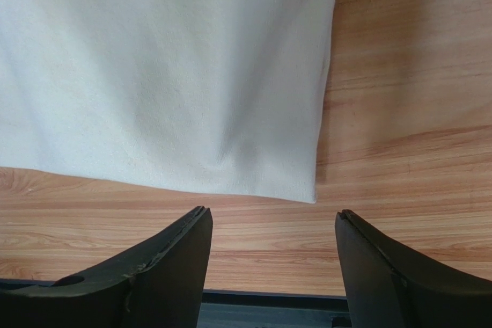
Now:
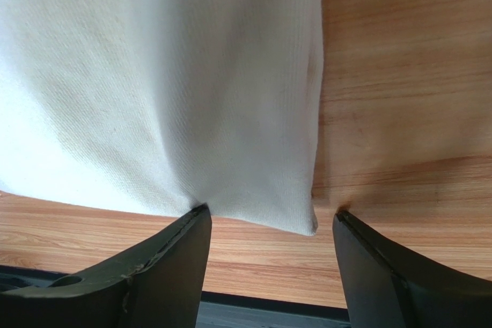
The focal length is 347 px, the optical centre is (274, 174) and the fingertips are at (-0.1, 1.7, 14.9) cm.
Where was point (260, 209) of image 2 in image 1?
[274, 183]
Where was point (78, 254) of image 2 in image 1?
[85, 255]
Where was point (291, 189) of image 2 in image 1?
[300, 165]
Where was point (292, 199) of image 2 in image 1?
[300, 174]
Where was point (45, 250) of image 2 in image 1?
[52, 253]
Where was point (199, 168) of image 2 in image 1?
[234, 141]
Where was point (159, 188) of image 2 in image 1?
[196, 162]
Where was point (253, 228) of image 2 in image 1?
[261, 210]
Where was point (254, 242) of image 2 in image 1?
[260, 225]
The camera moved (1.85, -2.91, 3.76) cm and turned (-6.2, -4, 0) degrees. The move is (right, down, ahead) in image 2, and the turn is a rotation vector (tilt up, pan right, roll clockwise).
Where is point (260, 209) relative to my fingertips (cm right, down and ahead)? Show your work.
In image 1: (274, 183)
Lens distortion: small
Corrected for the turn = (274, 183) rotated by (6.2, 4, 0) degrees = (298, 145)
Shift in y = 145 − 209 = -64 px
Pixels from centre = 145 − 174 = -29 px
Depth = (focal length × move down − pixels from centre × move ahead) ÷ shift = (347 × (-2.91) − (-29) × 3.76) ÷ (-64) = (-1009.77 − (-109.04)) ÷ (-64) = -900.73 ÷ (-64) = 14.1 cm
Right of the camera = (x − centre x) × depth ÷ focal length = (260 − 274) × 14.1 ÷ 347 = -0.6 cm
Down from the camera = (y − centre y) × depth ÷ focal length = (209 − 174) × 14.1 ÷ 347 = 1.4 cm
From the fingertips = (right, down, depth) − fingertips = (-0.6, 1.4, 14.1) − (-0.1, 1.7, 14.9) = (-0.5, -0.3, -0.8) cm
Between the fingers? yes
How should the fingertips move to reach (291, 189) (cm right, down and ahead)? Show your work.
In image 1: (300, 165)
Lens distortion: small
Corrected for the turn = (300, 165) rotated by (6.2, 4, 0) degrees = (325, 127)
Shift in y = 127 − 189 = -62 px
Pixels from centre = 127 − 174 = -47 px
Depth = (focal length × move down − pixels from centre × move ahead) ÷ shift = (347 × (-2.91) − (-47) × 3.76) ÷ (-62) = (-1009.77 − (-176.72)) ÷ (-62) = -833.05 ÷ (-62) = 13.4 cm
Right of the camera = (x − centre x) × depth ÷ focal length = (291 − 274) × 13.4 ÷ 347 = 0.7 cm
Down from the camera = (y − centre y) × depth ÷ focal length = (189 − 174) × 13.4 ÷ 347 = 0.6 cm
From the fingertips = (right, down, depth) − fingertips = (0.7, 0.6, 13.4) − (-0.1, 1.7, 14.9) = (0.8, -1.1, -1.5) cm
Between the fingers? no
